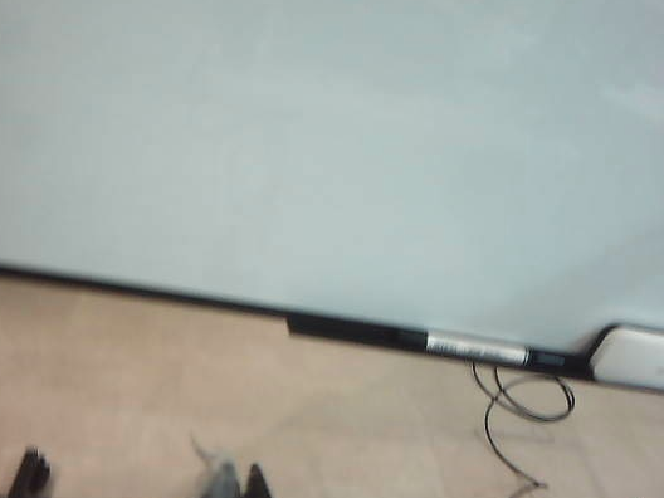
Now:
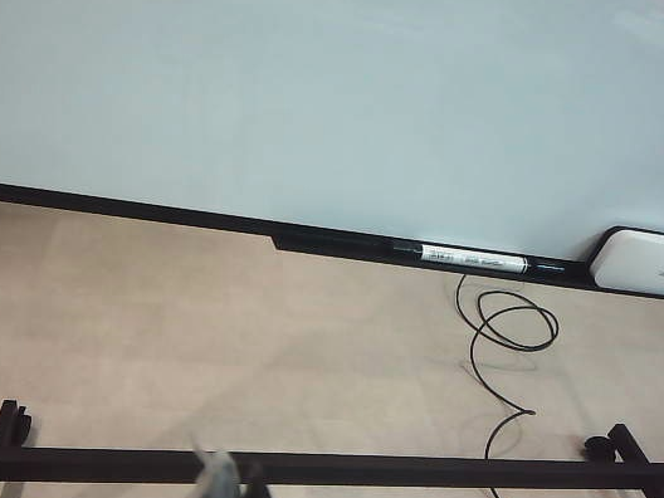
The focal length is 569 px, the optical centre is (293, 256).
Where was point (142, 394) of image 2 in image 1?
[158, 449]
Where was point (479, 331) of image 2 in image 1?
[495, 399]
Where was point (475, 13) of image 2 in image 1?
[476, 137]
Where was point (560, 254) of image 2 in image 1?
[560, 346]
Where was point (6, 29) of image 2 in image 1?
[64, 142]
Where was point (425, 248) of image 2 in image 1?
[431, 336]
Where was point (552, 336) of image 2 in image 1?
[569, 407]
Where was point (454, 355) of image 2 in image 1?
[469, 422]
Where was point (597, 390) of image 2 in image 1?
[614, 465]
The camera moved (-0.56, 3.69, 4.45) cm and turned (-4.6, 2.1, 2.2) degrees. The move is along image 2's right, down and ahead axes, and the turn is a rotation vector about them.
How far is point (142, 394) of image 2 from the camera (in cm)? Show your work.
In image 1: (158, 449)
Lens distortion: small
Without the rotation = (158, 449) rotated by (4.6, -2.1, -2.2) degrees = (146, 406)
Disparity in y = 406 - 394 = 12 px
Pixels from centre = 406 - 256 = 150 px
Depth = (focal length * move down - pixels from centre * move ahead) / disparity = (569 * 3.69 - 150 * 4.45) / 12 = (2099.61 - 667.5) / 12 = 1432.11 / 12 = 119.3 cm
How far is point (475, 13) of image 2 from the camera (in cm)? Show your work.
In image 1: (476, 137)
Lens distortion: small
Without the rotation = (476, 137) rotated by (4.6, -2.1, -2.2) degrees = (451, 83)
Disparity in y = 83 - 13 = 70 px
Pixels from centre = 83 - 256 = -173 px
Depth = (focal length * move down - pixels from centre * move ahead) / disparity = (569 * 3.69 - (-173) * 4.45) / 70 = (2099.61 - (-769.85)) / 70 = 2869.46 / 70 = 41.0 cm
